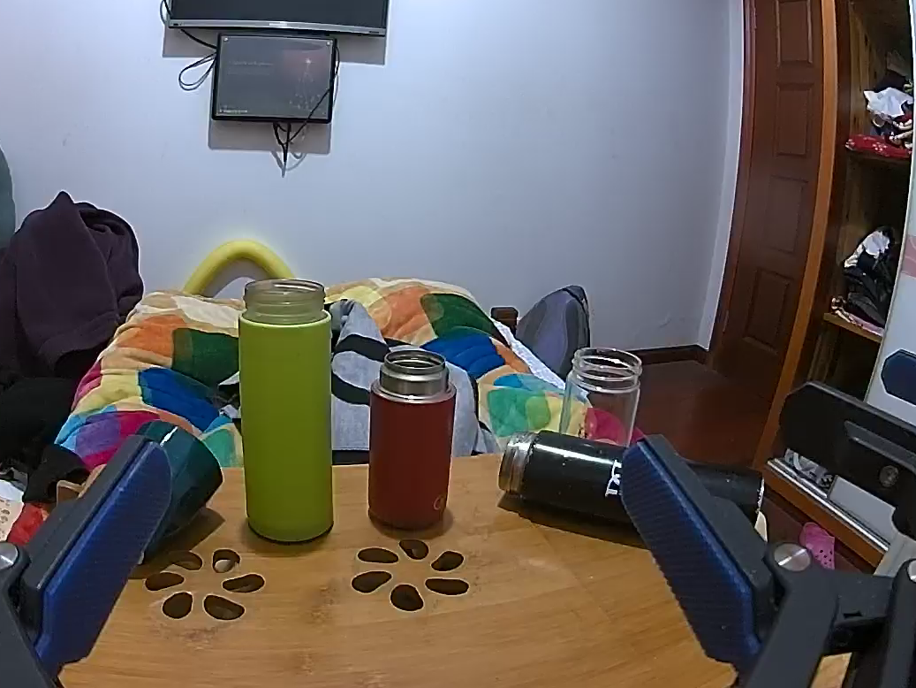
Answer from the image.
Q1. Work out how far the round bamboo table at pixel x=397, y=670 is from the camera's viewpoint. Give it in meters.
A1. 0.240 m

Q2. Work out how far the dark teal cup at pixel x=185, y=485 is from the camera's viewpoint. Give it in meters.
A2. 0.328 m

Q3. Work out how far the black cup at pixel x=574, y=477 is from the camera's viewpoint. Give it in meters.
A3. 0.376 m

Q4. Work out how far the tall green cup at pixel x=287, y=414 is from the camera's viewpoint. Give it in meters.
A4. 0.339 m

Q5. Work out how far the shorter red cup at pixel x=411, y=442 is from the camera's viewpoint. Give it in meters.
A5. 0.364 m

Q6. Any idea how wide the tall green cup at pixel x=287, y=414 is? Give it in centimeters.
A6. 6.0 cm

